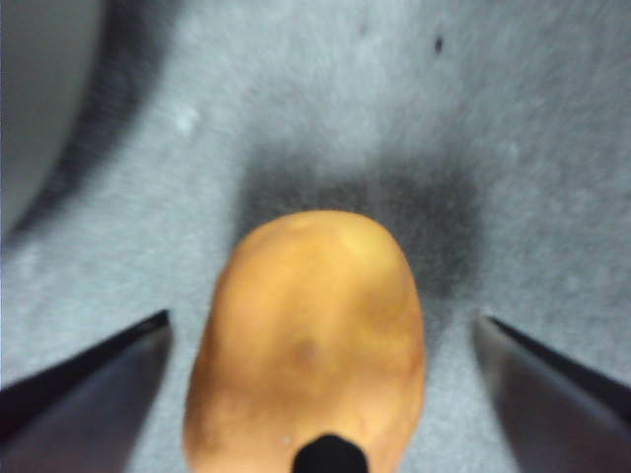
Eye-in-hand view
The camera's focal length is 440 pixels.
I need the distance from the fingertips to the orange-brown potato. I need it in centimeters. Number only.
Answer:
3.5
